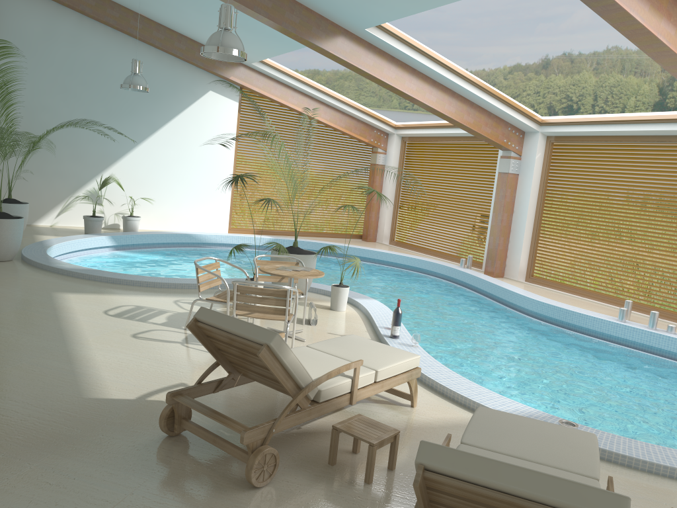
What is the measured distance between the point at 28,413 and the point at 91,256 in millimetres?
7870

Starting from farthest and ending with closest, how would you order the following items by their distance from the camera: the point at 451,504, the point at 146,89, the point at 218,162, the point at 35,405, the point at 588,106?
the point at 588,106, the point at 218,162, the point at 146,89, the point at 35,405, the point at 451,504

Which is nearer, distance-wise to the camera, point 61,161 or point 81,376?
point 81,376

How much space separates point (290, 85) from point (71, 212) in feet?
19.6

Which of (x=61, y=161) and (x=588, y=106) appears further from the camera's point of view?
(x=588, y=106)

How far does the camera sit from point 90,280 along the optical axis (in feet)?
26.2

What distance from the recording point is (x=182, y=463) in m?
3.47

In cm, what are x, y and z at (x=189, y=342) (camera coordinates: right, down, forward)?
(-146, 87, 575)

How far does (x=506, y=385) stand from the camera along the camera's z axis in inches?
247

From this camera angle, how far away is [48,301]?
672 cm

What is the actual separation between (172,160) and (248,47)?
3.26 metres

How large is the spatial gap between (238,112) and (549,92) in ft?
33.9

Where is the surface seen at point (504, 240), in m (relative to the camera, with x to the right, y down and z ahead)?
(3.49, -0.28, 12.30)

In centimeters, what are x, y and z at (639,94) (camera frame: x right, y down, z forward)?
(887, -470, 1726)

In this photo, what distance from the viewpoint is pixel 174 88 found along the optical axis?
536 inches

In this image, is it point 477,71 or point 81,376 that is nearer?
point 81,376

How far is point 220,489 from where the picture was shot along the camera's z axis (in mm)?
3231

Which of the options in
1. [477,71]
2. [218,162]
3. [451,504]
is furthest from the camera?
[477,71]

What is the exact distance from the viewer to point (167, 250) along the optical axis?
12.9 m

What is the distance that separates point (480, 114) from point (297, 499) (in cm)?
962

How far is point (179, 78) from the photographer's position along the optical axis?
13640mm

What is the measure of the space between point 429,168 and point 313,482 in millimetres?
12878

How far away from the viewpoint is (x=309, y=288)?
28.9 feet
